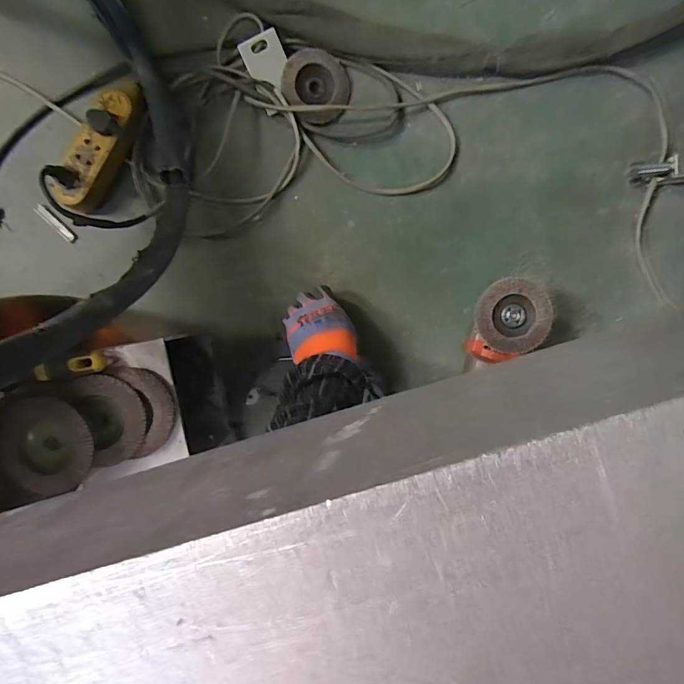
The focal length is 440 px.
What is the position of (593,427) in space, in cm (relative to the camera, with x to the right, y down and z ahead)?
(6.6, 2.3, 11.7)

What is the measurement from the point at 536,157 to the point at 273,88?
1.251ft

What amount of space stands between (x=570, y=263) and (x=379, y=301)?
28.1 centimetres

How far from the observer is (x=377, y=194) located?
642 mm

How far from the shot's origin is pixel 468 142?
0.635 m

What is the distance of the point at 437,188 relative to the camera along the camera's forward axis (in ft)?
2.110

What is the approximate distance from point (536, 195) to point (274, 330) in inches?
16.72

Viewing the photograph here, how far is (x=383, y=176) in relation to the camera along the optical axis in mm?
643

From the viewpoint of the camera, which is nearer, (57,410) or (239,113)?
(57,410)

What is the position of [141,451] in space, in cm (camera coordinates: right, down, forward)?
(-20.9, 11.4, 46.2)

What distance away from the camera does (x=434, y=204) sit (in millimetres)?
644

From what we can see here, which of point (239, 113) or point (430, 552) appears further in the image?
point (239, 113)

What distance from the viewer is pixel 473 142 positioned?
0.635 metres

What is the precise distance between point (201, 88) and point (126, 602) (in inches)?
27.07

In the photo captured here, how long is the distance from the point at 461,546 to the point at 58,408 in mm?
452

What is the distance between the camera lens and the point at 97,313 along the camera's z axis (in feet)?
1.429

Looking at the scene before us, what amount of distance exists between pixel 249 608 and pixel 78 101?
771 mm

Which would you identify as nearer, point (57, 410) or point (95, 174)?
point (57, 410)

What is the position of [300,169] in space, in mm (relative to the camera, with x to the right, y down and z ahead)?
(-60, -250, 642)

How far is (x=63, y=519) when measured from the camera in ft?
0.586

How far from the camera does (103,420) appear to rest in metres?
0.453

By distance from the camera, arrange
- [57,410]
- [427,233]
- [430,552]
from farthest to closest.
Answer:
[427,233] > [57,410] > [430,552]

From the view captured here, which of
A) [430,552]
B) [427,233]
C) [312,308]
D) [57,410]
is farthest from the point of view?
[427,233]
